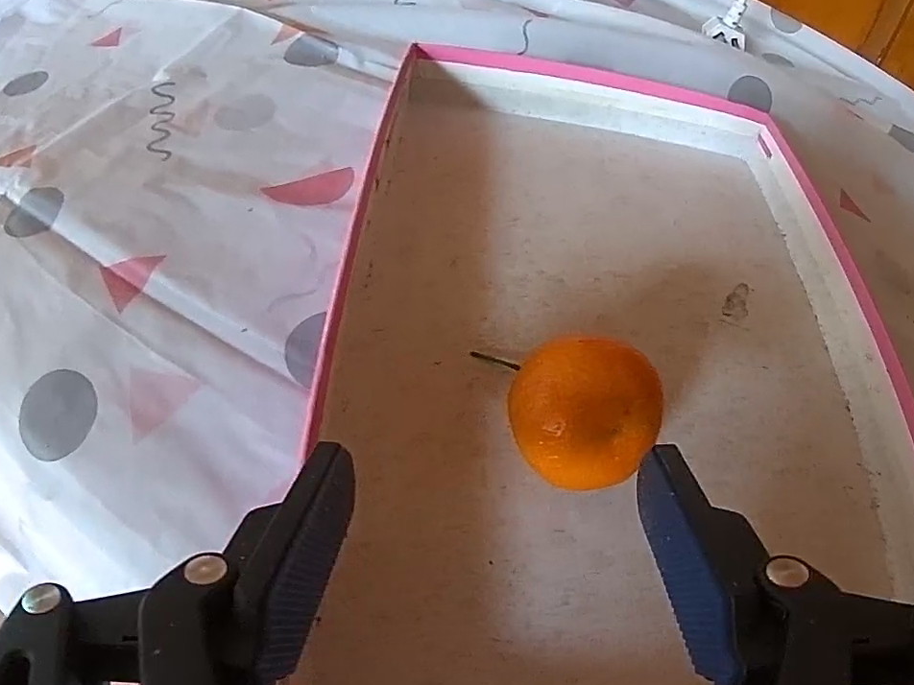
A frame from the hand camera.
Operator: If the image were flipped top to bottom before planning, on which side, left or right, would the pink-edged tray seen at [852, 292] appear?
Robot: right
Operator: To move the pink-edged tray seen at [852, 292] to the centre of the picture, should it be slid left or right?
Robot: left
